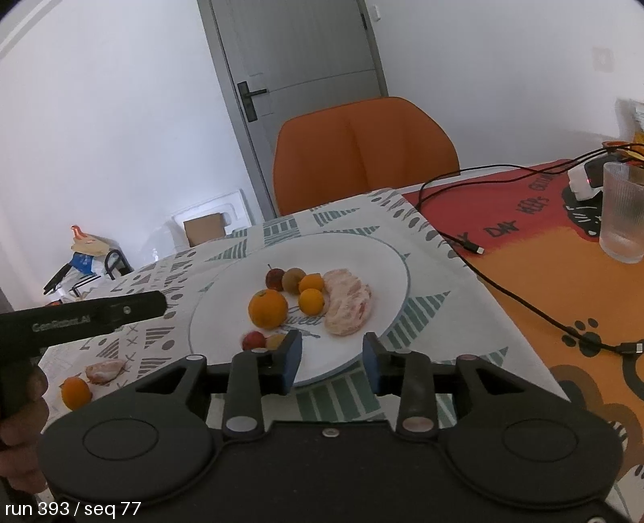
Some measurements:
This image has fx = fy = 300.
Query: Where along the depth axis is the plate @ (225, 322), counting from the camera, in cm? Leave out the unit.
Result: 28
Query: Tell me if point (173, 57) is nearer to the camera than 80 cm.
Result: No
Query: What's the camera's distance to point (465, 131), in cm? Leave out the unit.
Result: 99
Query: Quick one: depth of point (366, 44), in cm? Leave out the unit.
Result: 136
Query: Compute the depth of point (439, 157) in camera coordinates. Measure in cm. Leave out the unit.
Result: 70
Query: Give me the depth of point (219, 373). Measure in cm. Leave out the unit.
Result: 9
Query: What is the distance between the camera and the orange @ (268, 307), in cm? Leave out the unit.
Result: 27
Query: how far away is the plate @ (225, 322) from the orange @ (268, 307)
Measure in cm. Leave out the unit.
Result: 5
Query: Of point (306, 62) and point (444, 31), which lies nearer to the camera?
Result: point (444, 31)
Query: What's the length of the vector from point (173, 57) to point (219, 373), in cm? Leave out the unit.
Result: 184
